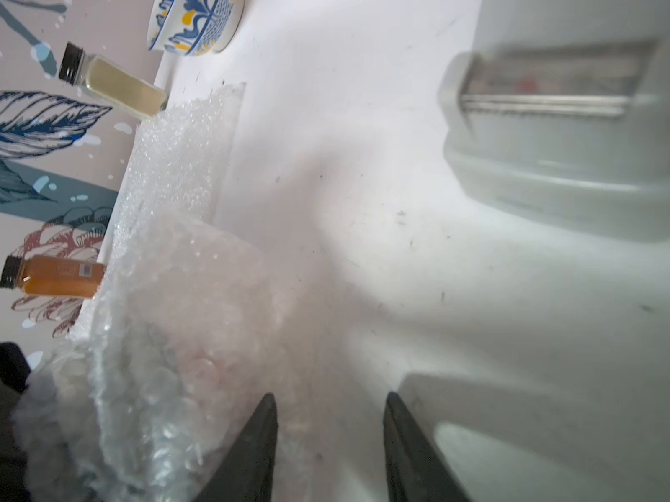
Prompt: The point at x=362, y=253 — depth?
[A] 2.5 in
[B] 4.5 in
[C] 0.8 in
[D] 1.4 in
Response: [B] 4.5 in

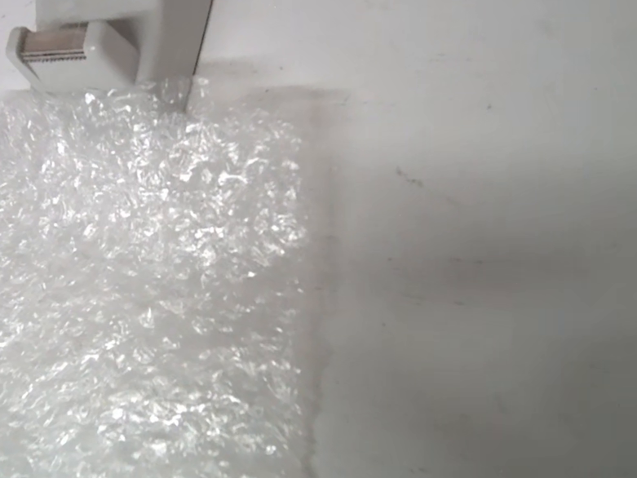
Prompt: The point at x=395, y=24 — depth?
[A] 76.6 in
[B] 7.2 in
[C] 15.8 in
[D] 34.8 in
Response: [B] 7.2 in

